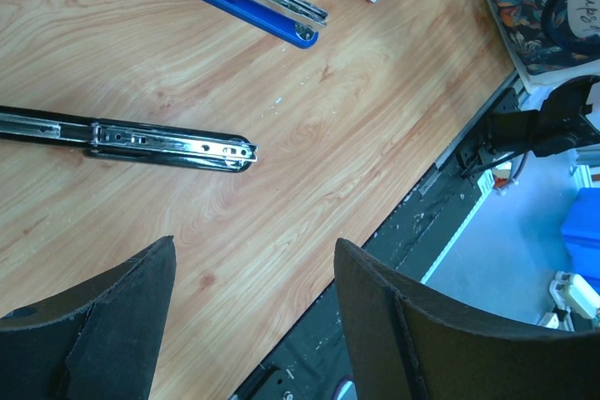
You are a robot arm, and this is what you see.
**how far forward along the tool axis is the blue stapler at (291, 18) relative to the finger tips
Reply in plain English.**
Close to 30.4 centimetres.

**quick check: the blue stapler at (291, 18) left or right of the tool tip
Reply in plain English.**
Going by the photo, right.

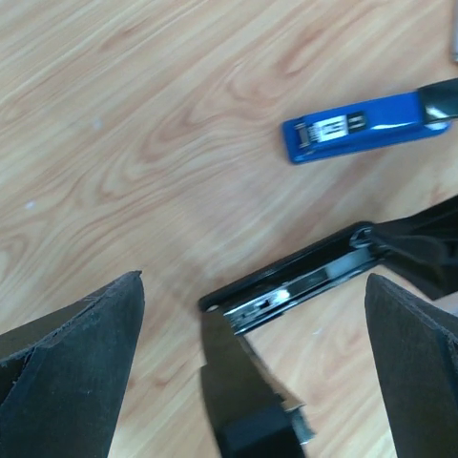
**how far forward along the tool axis is the blue stapler at (408, 116) relative to the finger tips
Reply in plain English.**
Close to 15.6 centimetres.

**quick check: the blue stapler at (408, 116) left or right of the tool tip
Reply in plain English.**
Going by the photo, right.

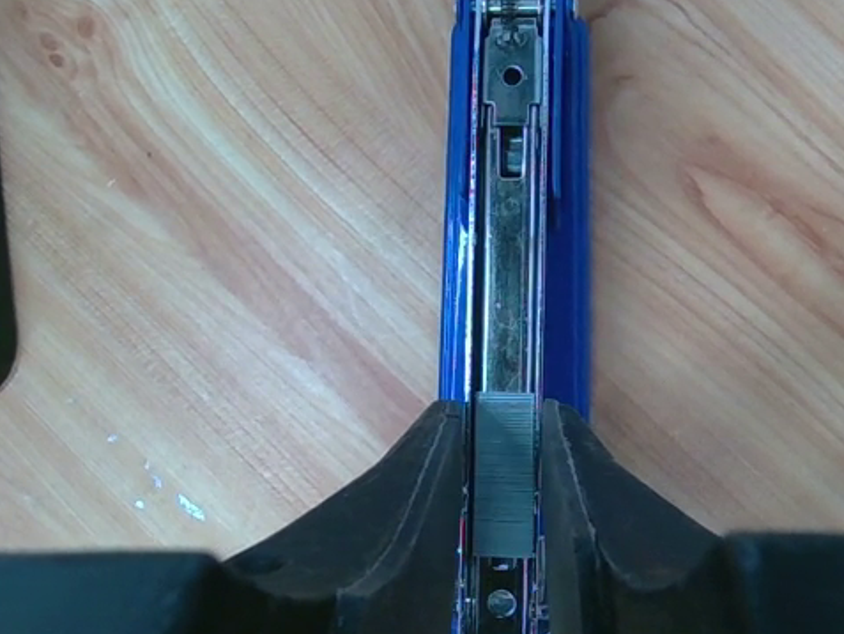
**how far forward along the tool axis is the blue stapler at (515, 294) relative to the finger tips
Reply in plain English.**
Close to 2.4 centimetres.

